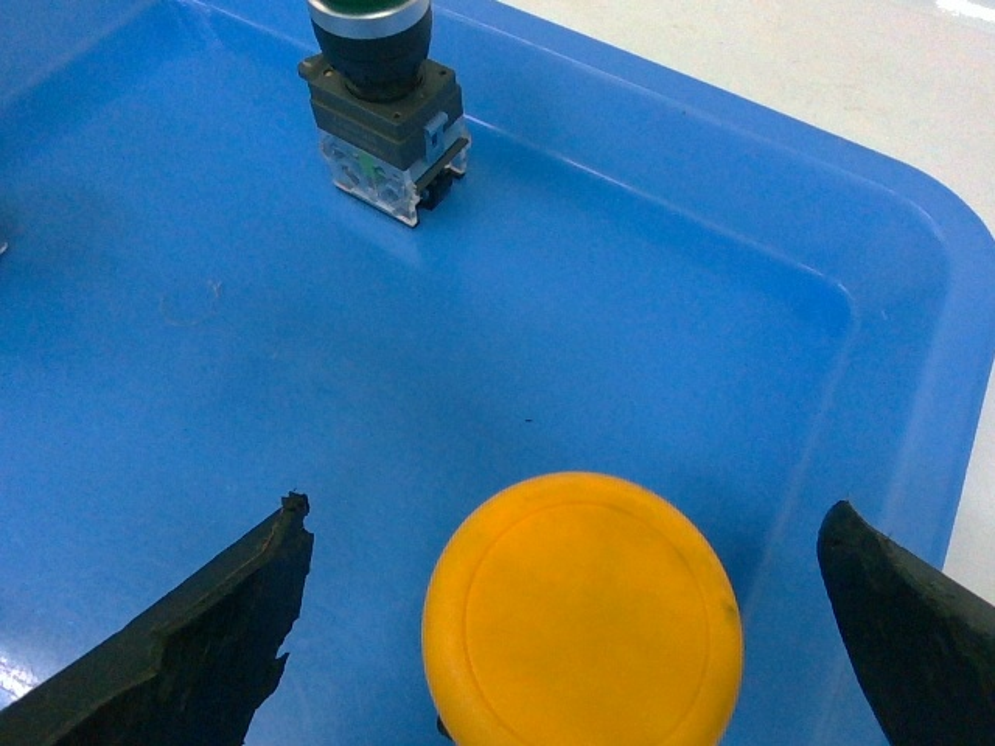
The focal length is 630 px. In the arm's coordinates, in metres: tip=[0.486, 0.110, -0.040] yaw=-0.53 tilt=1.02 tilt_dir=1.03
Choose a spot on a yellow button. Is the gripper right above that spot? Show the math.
Yellow button: pixel (580, 608)
Where the gripper would land: (560, 531)
Offset right in the picture ≈ 0.000 m
Offset up in the picture ≈ -0.015 m
Picture right, in the arm's axes = (cos(yaw), sin(yaw)) = (cos(-0.53), sin(-0.53)) = (0.863, -0.506)
Picture up, in the arm's axes = (-sin(yaw), cos(yaw)) = (0.506, 0.863)
Move = offset right × picture right + offset up × picture up = 0.000 × (0.863, -0.506) + (-0.015) × (0.506, 0.863) = (-0.008, -0.013) m
New position = tip + move = (0.486, 0.110) + (-0.008, -0.013) = (0.478, 0.097) m
Length of the move = √((-0.008)² + (-0.013)²) = 0.015 m
Lined up (within 0.02 m)? 0.015 < 0.02, so yes
